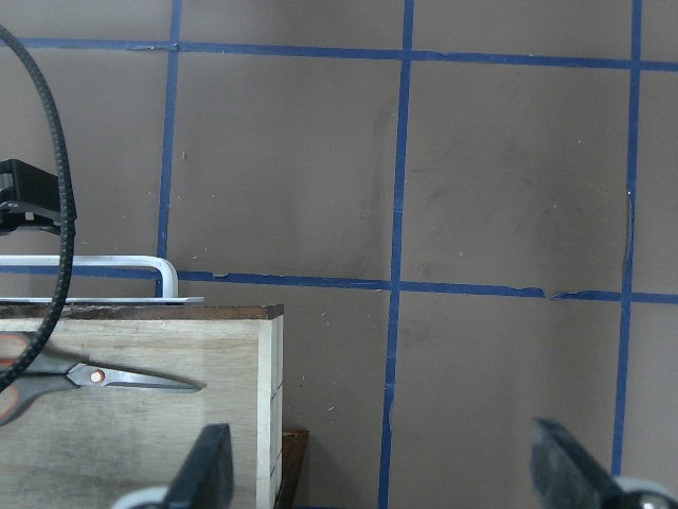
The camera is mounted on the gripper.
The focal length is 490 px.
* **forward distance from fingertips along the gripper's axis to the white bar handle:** 295 mm
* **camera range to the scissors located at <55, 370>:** 370 mm
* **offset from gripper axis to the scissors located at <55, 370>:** 229 mm left and 50 mm down
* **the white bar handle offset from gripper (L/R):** 175 mm left
